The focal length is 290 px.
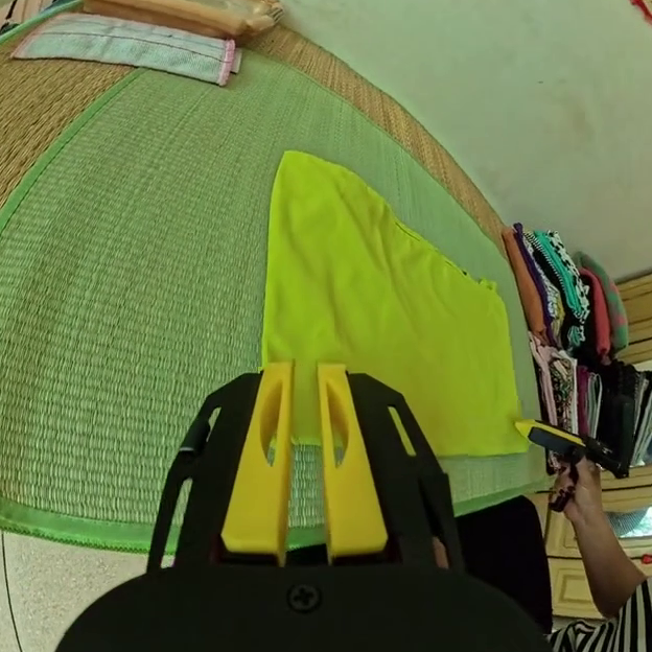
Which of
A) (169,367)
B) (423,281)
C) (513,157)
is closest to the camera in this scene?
(169,367)

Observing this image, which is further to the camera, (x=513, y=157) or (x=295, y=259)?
(x=513, y=157)

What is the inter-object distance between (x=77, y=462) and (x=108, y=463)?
0.039 meters

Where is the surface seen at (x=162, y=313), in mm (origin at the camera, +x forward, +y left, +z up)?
(382, 232, 24)

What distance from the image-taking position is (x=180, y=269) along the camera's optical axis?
424 millimetres

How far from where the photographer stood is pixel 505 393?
3.496ft

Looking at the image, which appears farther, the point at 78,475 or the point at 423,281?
the point at 423,281

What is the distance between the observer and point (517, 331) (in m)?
1.423

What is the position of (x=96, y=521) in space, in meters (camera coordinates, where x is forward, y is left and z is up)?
(0.226, 0.273, -0.222)

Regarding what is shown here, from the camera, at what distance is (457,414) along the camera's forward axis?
0.783 m

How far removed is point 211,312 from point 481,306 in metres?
1.052

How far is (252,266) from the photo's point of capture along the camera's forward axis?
51.2cm

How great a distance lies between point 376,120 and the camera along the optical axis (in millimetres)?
1142

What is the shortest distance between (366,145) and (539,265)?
4.586ft

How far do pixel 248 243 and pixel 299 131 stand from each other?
1.595ft

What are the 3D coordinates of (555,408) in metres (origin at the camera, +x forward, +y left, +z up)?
(1.421, -1.398, -0.428)

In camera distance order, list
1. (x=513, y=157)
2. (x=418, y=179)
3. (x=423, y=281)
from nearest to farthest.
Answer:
1. (x=423, y=281)
2. (x=418, y=179)
3. (x=513, y=157)

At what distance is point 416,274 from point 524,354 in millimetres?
1015

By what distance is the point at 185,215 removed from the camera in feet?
1.509

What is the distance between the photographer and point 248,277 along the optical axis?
0.499 m

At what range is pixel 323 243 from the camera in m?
0.625

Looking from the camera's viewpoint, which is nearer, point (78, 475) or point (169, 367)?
point (78, 475)

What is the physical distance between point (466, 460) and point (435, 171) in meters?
1.300
